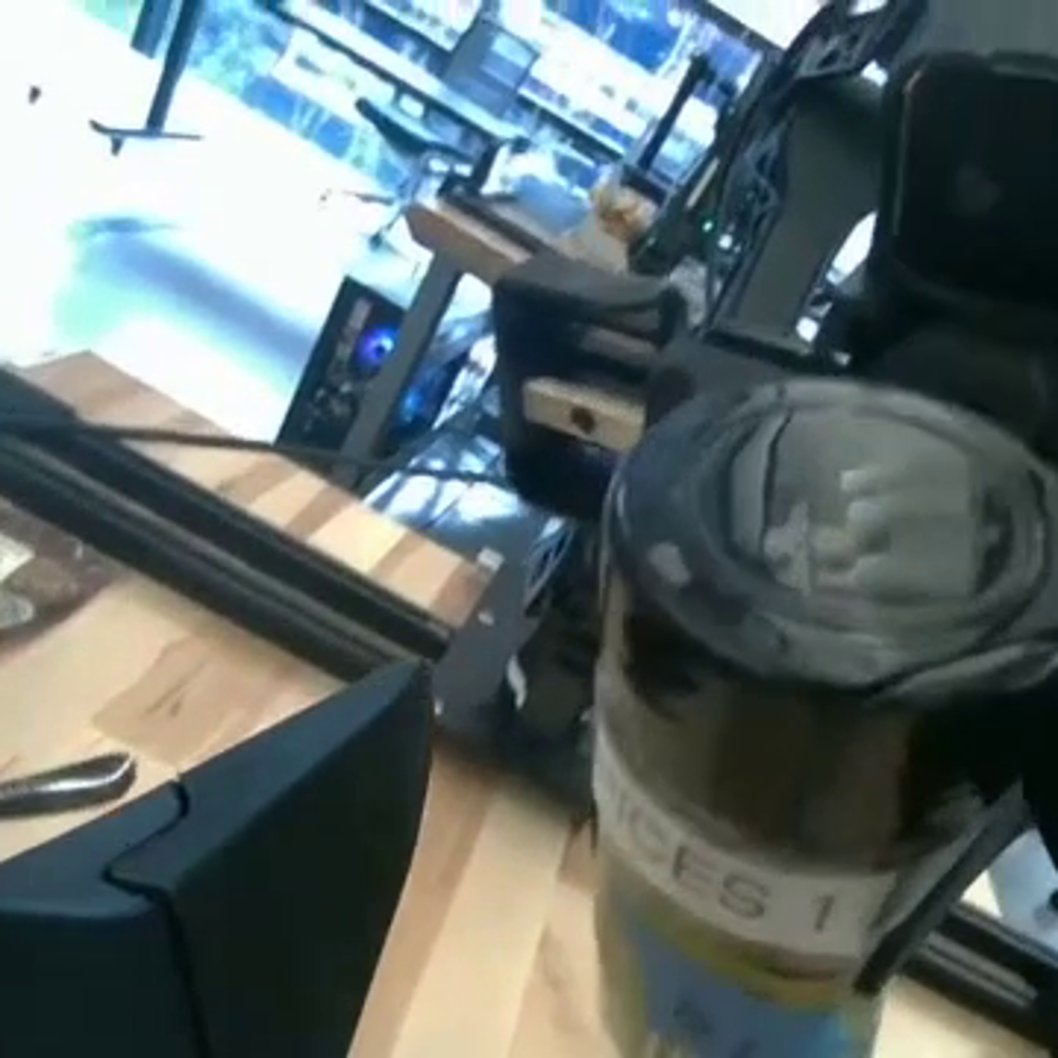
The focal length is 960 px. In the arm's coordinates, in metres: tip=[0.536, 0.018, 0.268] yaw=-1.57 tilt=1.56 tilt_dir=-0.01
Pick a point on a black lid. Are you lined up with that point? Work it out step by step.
Black lid: pixel (853, 539)
Going straight down, the gripper lands at: (740, 703)
Gap right in the image ≈ -0.006 m (measured parallel to the ground, though from here the point appears right of the landing spot)
Gap up in the image ≈ -0.017 m (measured parallel to the ground, though from here the point appears above the landing spot)
Image right, in the arm's axes = (cos(yaw), sin(yaw)) = (cos(-1.57), sin(-1.57)) = (0.001, -1.000)
Image up, in the arm's axes = (-sin(yaw), cos(yaw)) = (1.000, 0.001)
Move = gap right × image right + gap up × image up = -0.006 × (0.001, -1.000) + (-0.017) × (1.000, 0.001) = (-0.017, 0.006) m
New position = tip + move = (0.536, 0.018) + (-0.017, 0.006) = (0.519, 0.024) m
Distance to move = √((-0.017)² + 0.006²) = 0.018 m
Lined up (within 0.02 m)? 0.018 < 0.02, so yes
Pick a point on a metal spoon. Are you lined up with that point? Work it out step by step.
Metal spoon: pixel (89, 783)
Going straight down, the gripper lands at: (740, 703)
Gap right in the image ≈ -0.103 m
Gap up in the image ≈ 0.144 m (measured parallel to the ground, though from here the point appears below the landing spot)
Image right, in the arm's axes = (cos(yaw), sin(yaw)) = (cos(-1.57), sin(-1.57)) = (0.001, -1.000)
Image up, in the arm's axes = (-sin(yaw), cos(yaw)) = (1.000, 0.001)
Move = gap right × image right + gap up × image up = -0.103 × (0.001, -1.000) + 0.144 × (1.000, 0.001) = (0.144, 0.103) m
New position = tip + move = (0.536, 0.018) + (0.144, 0.103) = (0.680, 0.121) m
Distance to move = √(0.144² + 0.103²) = 0.177 m
Lined up (within 0.02 m)? 0.177 ≥ 0.02, so no
